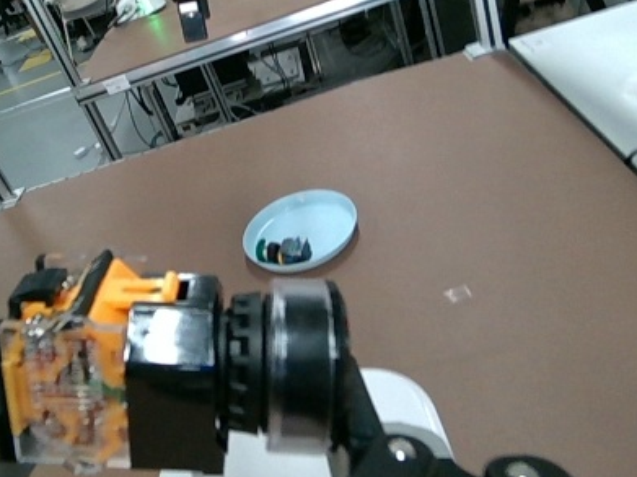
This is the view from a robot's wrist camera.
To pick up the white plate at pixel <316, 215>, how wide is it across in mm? about 183 mm
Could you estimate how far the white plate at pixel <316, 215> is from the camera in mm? about 1010 mm
